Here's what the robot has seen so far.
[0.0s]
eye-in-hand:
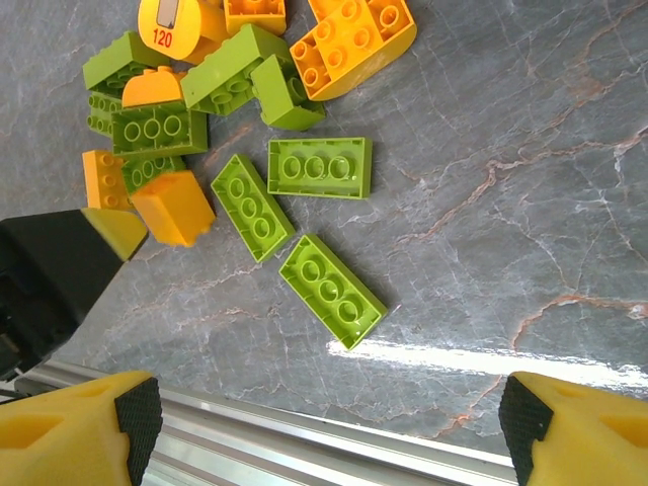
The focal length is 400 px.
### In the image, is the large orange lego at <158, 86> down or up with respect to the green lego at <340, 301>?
up

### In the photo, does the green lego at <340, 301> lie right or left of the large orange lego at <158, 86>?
right

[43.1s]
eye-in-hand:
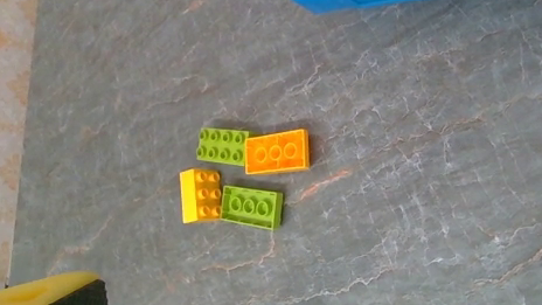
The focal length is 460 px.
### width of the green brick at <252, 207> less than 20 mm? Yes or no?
no

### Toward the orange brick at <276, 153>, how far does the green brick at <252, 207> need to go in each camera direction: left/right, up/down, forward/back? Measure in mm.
right: 23 mm, up: 49 mm and back: 15 mm

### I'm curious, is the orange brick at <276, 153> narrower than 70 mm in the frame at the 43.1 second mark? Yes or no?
yes

